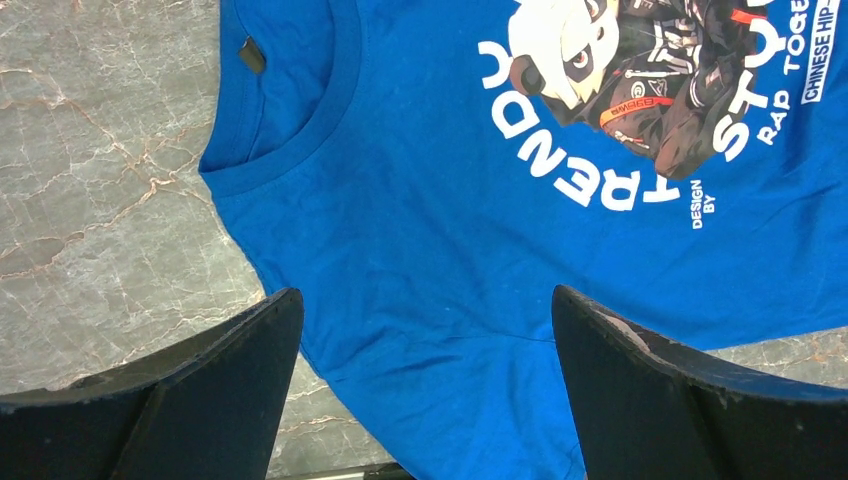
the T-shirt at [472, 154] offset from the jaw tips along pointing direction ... 14.5 cm
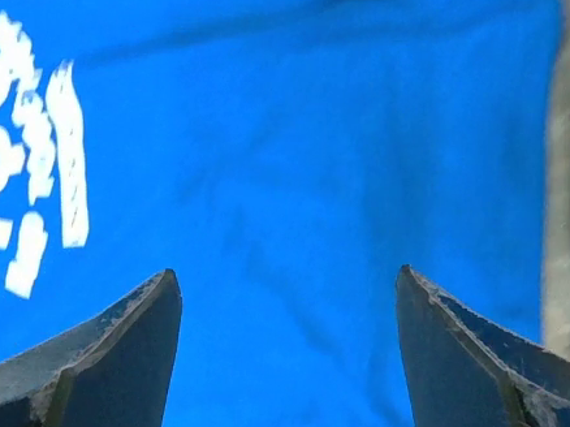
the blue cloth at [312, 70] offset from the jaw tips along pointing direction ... 13.9 cm
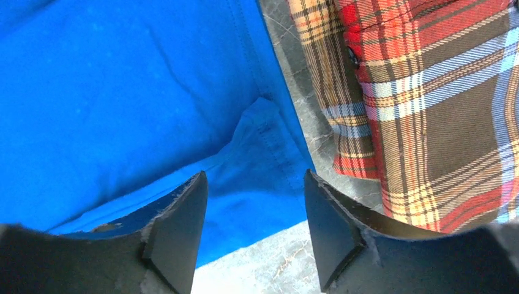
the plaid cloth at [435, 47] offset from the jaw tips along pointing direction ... 2.9 cm
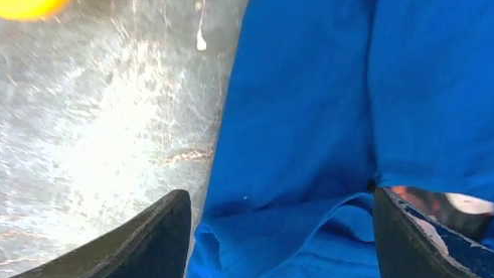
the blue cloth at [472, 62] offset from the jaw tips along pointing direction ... 8.9 cm
